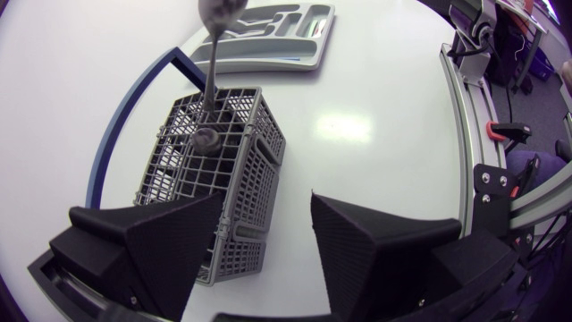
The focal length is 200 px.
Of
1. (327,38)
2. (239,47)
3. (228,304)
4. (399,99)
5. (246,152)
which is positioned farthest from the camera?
(239,47)

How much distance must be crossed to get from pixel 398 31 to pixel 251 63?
36.7 centimetres

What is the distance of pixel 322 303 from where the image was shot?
19.6 cm

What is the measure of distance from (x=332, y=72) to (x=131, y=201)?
0.53 metres

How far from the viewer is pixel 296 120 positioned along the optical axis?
1.115ft

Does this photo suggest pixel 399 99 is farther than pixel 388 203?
Yes

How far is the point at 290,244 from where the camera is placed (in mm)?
248

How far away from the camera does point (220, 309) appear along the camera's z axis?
0.22m

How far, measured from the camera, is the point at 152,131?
0.47 metres

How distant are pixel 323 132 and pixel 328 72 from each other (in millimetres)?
138

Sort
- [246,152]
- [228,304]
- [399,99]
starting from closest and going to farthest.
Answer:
[246,152]
[228,304]
[399,99]

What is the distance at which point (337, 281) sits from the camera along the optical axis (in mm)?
63

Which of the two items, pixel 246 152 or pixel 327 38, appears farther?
pixel 327 38

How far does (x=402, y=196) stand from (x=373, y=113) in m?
0.14

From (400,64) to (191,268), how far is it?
43.9cm

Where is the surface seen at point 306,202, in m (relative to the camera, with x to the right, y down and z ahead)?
(0.039, 0.078, 0.270)

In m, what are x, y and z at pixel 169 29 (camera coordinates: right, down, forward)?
(-0.444, -0.476, 0.647)

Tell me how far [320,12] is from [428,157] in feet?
1.56

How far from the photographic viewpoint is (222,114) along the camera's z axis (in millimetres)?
223

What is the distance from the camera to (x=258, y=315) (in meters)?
0.21

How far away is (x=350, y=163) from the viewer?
27.5 centimetres

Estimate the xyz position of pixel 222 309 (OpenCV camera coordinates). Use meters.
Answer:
(-0.083, 0.244, 0.222)

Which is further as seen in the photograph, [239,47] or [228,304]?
[239,47]
